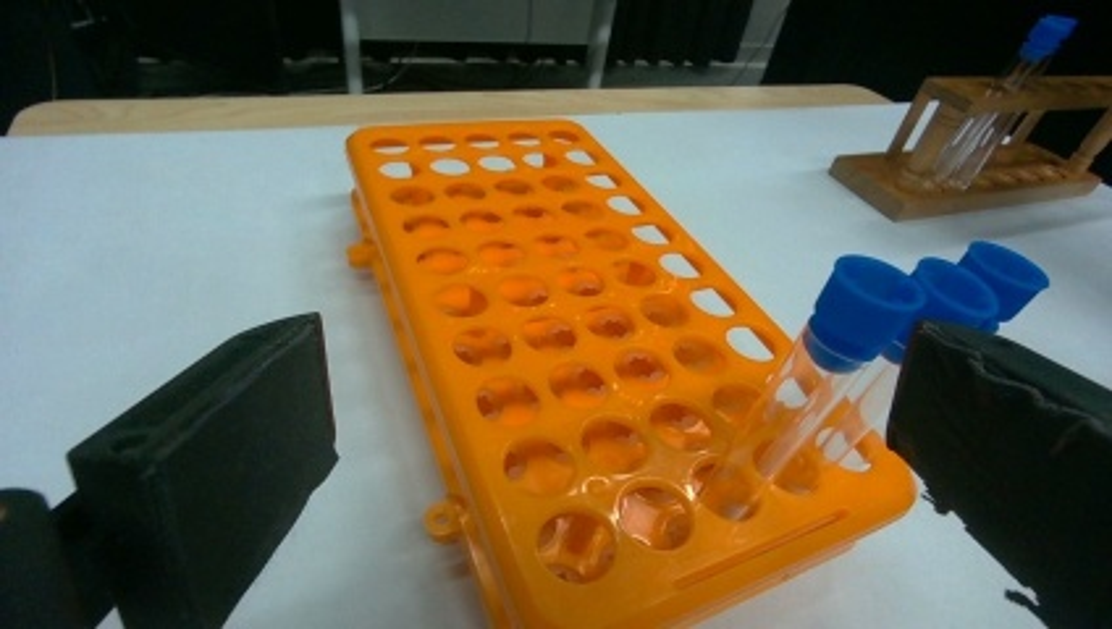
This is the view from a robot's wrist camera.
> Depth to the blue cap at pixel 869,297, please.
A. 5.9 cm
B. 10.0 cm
B
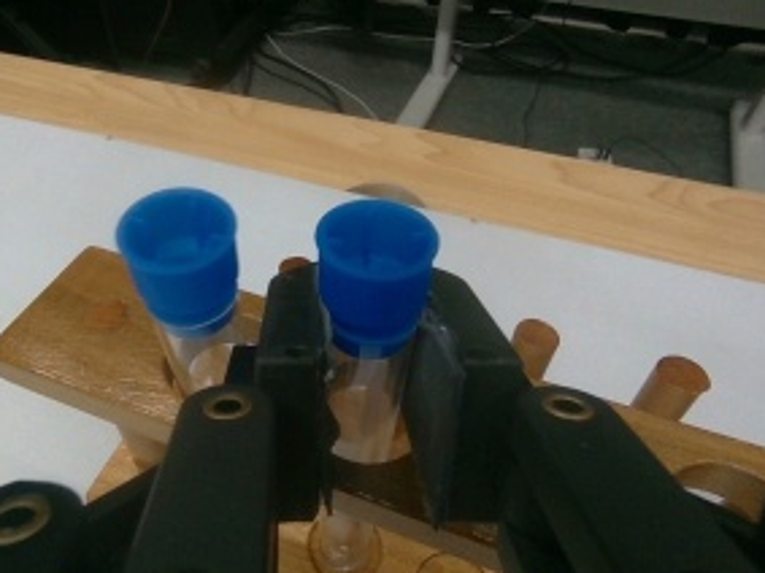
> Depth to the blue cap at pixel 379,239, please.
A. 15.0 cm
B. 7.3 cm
B
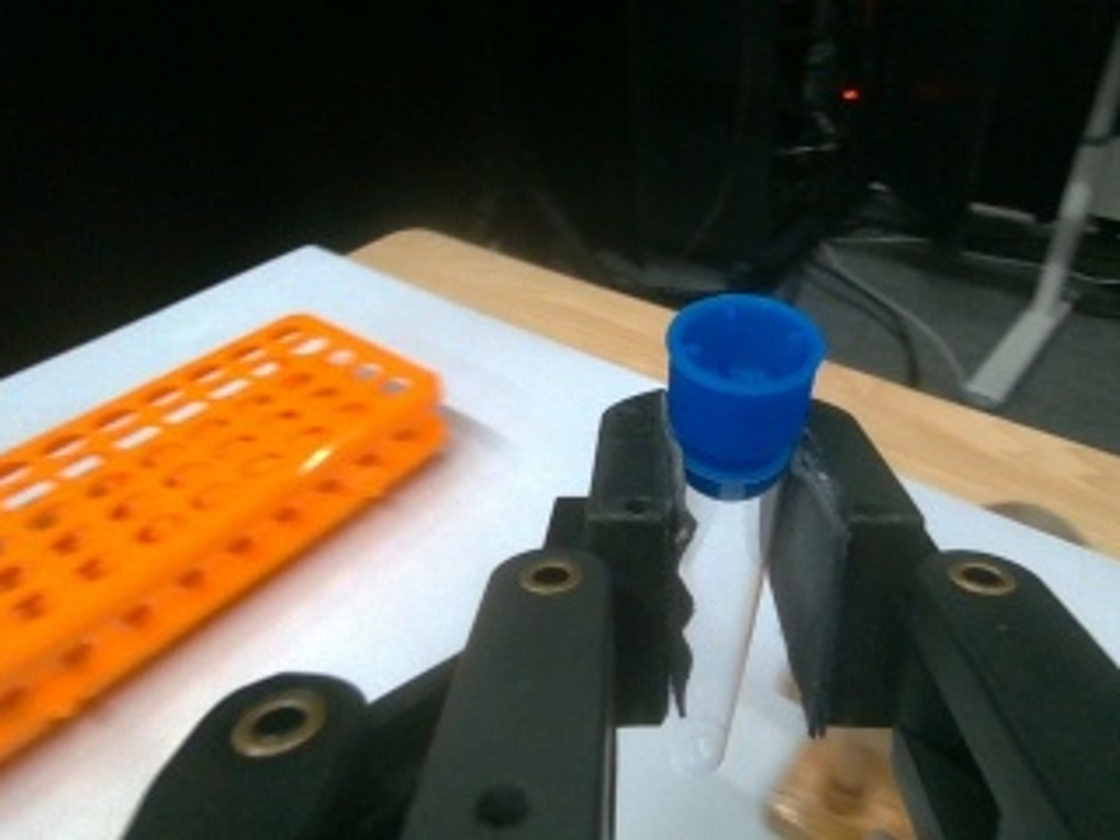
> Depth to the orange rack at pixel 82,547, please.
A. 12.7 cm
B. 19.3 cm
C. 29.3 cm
C
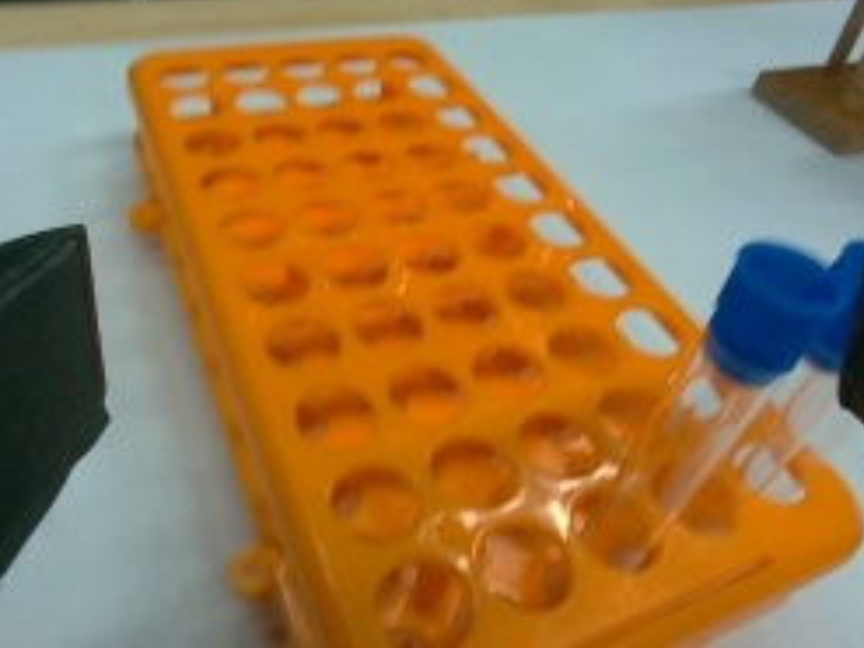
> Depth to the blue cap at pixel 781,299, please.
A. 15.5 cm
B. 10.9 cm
B
